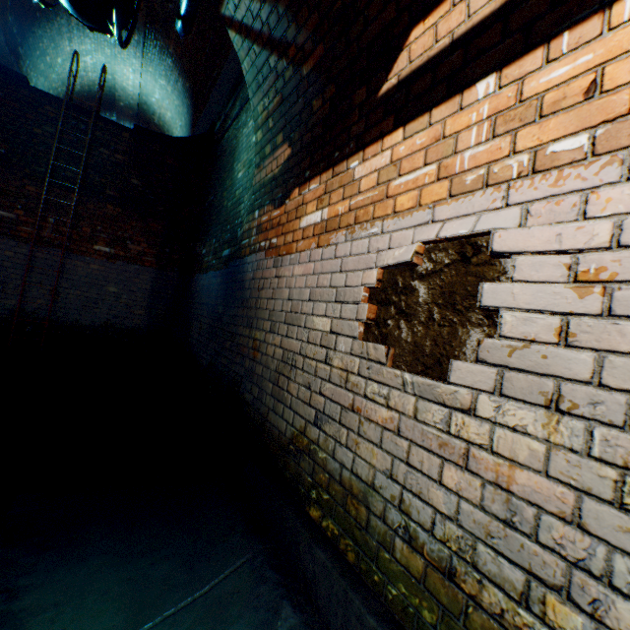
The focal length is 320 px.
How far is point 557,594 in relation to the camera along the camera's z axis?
32.6 inches

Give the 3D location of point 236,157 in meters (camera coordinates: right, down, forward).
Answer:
(-1.18, -2.36, 4.73)

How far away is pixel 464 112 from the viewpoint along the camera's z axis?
4.27 ft

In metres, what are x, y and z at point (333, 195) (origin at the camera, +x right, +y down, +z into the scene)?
(0.12, -0.79, 2.08)

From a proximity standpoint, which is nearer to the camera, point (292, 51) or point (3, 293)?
point (292, 51)

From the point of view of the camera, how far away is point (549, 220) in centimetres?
99

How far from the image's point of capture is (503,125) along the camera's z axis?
3.78 feet

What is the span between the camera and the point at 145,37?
33.1 feet

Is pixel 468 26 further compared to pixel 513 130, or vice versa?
pixel 468 26

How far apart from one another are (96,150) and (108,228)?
1491 millimetres

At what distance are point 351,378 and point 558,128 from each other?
127 centimetres

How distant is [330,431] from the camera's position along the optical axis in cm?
173

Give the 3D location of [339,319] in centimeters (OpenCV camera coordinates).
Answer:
(14, 3, 181)

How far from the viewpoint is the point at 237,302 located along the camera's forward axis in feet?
11.4

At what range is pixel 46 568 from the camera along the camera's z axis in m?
1.76

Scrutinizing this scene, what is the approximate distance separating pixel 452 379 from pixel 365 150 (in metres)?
1.39

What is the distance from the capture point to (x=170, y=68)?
1073 cm

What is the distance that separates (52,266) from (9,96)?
2904mm

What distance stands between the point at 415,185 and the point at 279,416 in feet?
5.58

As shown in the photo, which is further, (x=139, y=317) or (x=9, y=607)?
(x=139, y=317)

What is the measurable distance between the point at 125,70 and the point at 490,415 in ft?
52.5

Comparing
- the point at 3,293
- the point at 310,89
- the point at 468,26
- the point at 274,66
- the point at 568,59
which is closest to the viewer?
the point at 568,59

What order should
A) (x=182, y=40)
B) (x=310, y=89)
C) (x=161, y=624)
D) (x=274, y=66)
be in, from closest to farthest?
(x=161, y=624), (x=310, y=89), (x=274, y=66), (x=182, y=40)
